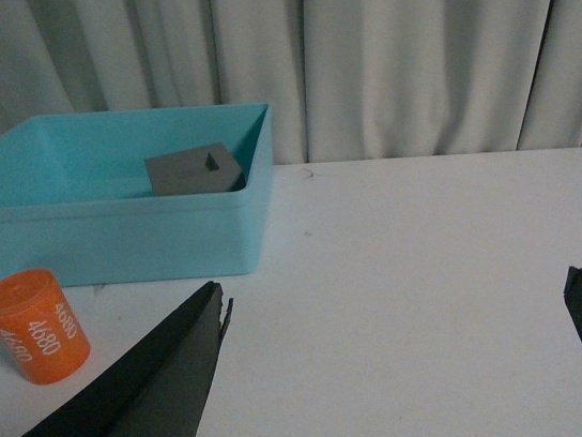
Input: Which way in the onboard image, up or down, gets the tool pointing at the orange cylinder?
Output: down
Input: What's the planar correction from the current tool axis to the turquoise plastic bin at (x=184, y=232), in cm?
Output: left by 15.5 cm, down by 16.2 cm
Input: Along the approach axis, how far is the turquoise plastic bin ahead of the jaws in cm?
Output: 24.3 cm
